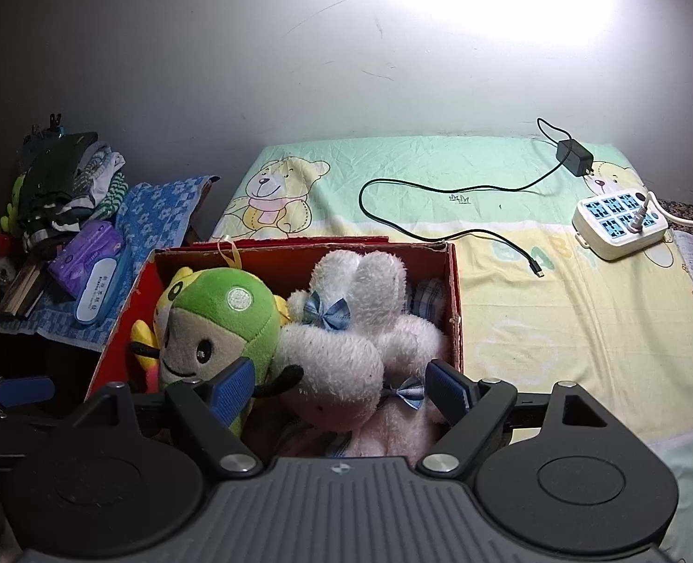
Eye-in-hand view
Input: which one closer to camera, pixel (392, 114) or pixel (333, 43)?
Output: Pixel (333, 43).
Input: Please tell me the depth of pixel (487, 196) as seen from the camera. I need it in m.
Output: 0.497 metres.
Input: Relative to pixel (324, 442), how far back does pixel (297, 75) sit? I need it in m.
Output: 0.344 metres.
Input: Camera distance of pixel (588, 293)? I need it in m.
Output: 0.362 metres.
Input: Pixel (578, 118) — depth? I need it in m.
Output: 0.526 metres.
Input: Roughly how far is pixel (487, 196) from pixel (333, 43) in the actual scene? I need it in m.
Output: 0.378 metres.
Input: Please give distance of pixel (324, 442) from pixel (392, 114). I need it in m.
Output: 0.593 metres.
